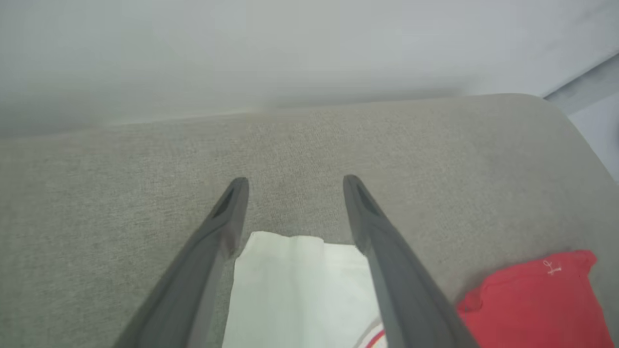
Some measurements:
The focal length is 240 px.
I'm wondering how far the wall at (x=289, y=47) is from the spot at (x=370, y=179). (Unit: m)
Approximately 0.213 m.
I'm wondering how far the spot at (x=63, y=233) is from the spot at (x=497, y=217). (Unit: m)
Approximately 0.406 m.
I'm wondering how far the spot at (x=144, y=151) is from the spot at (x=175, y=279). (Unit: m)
Approximately 0.187 m.
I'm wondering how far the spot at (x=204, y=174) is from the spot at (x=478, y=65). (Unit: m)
Approximately 0.564 m.
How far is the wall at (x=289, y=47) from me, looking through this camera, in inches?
Approximately 12.6 in.
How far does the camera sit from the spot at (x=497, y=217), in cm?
Approximately 27.3 cm.
